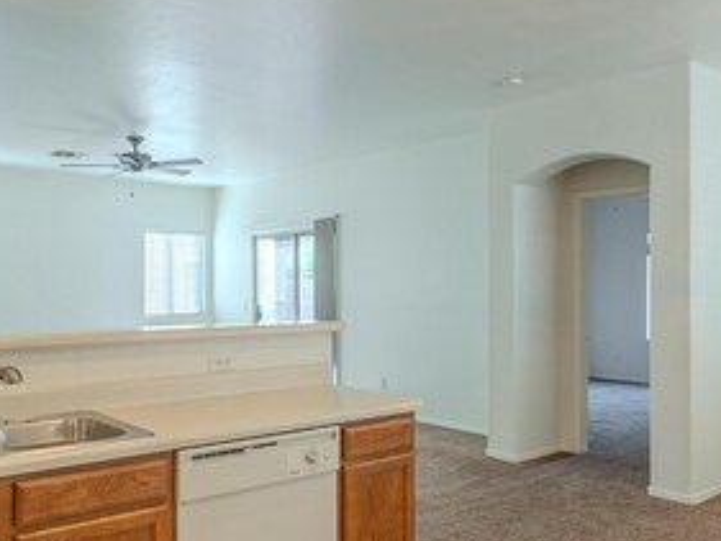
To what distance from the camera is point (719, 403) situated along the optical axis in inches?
182

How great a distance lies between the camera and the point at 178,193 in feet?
32.0

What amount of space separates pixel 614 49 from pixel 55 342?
11.1 ft

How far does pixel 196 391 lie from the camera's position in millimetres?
2939

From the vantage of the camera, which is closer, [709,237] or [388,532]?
[388,532]

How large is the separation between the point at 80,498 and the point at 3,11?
2.70 meters

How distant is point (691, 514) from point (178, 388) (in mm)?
3150

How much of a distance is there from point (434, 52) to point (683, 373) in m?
2.46

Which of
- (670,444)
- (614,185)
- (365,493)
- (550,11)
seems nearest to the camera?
(365,493)

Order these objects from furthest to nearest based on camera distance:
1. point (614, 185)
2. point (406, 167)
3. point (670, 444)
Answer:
point (406, 167)
point (614, 185)
point (670, 444)

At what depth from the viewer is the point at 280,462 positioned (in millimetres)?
2505

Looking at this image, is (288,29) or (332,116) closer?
(288,29)

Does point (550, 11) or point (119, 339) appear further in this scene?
point (550, 11)

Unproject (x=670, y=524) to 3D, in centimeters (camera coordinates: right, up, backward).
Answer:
(177, -144, -406)

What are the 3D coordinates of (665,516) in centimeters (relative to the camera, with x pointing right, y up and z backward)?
(179, -144, -418)

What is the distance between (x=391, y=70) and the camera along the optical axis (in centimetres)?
464

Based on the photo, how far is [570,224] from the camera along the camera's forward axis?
19.1 ft

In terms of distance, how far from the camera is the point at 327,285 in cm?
814

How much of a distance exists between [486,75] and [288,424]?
302cm

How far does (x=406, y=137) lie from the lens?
675cm

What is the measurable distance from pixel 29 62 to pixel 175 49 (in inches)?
38.9

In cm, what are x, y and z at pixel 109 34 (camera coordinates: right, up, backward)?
(-136, 128, -401)

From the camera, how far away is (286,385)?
10.6 feet
